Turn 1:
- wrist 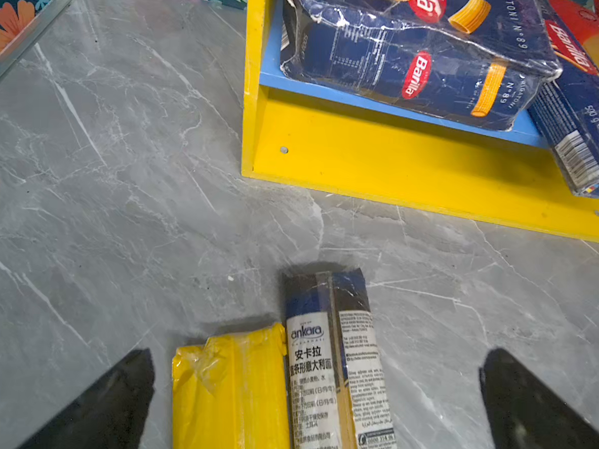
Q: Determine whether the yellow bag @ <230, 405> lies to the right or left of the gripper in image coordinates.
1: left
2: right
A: 1
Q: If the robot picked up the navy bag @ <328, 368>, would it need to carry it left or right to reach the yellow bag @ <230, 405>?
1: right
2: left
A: 2
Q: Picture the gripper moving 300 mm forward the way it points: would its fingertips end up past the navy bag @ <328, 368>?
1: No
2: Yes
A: 2
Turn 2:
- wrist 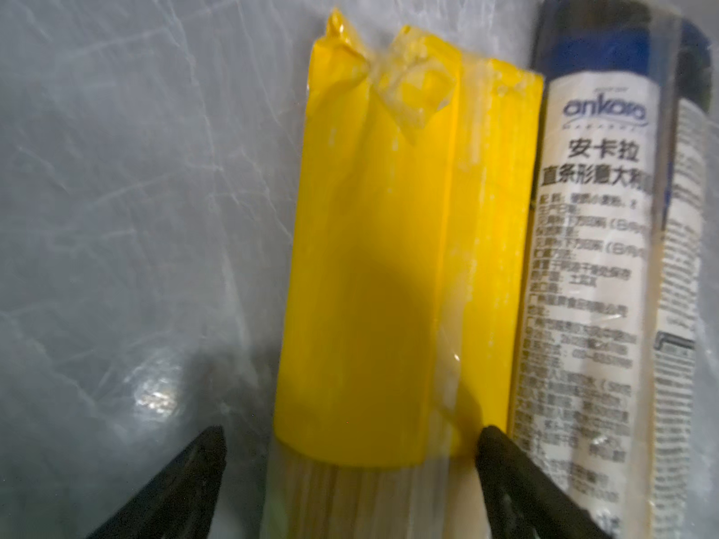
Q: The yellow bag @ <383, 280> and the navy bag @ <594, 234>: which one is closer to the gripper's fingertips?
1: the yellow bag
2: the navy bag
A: 1
